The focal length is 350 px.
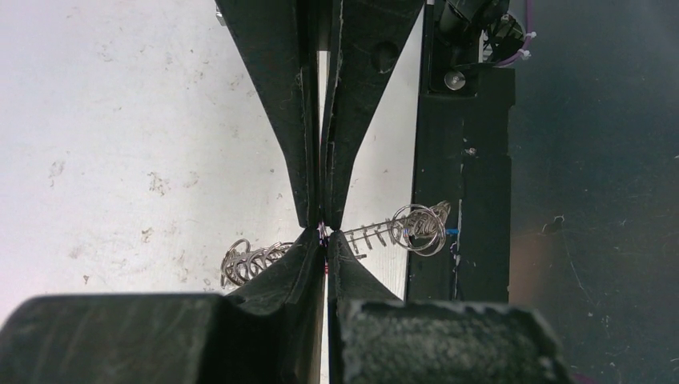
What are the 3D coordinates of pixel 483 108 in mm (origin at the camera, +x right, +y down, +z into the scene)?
(209, -126, 495)

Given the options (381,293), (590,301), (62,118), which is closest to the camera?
(381,293)

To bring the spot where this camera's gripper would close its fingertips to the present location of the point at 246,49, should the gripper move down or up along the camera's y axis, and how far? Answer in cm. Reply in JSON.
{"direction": "up", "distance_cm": 5.8}

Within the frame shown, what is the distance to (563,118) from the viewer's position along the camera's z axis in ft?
1.624

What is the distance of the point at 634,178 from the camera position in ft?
1.578

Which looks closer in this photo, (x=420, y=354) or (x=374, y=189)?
(x=420, y=354)

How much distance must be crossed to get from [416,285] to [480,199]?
14.5 cm

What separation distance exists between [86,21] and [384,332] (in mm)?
677

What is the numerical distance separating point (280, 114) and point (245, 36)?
0.026 metres

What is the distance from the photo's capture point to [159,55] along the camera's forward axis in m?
0.508

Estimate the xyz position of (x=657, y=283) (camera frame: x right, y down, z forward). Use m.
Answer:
(0.428, 0.117, 0.457)

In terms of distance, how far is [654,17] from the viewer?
52.3 cm

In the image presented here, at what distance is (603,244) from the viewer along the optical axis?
46.5 centimetres

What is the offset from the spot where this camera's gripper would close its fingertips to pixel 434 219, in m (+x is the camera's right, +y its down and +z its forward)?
(0.136, 0.015, 0.318)

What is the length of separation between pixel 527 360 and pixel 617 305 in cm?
56.7

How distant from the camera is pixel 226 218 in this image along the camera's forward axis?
18.41 inches

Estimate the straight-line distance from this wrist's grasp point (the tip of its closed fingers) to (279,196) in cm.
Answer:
33.3

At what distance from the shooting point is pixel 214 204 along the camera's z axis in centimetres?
47.1

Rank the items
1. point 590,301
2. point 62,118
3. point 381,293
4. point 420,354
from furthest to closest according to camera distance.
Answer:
point 62,118, point 590,301, point 381,293, point 420,354

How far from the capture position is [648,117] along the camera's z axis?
496mm

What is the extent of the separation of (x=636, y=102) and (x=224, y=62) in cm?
60.5

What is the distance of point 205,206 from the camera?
18.51 inches

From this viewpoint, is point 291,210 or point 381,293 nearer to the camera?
point 381,293

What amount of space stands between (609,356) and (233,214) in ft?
1.725

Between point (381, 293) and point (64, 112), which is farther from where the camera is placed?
point (64, 112)

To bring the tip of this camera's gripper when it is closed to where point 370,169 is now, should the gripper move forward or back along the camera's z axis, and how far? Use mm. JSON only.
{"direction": "forward", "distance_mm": 331}

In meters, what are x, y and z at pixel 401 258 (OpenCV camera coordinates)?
(0.085, 0.082, 0.461)
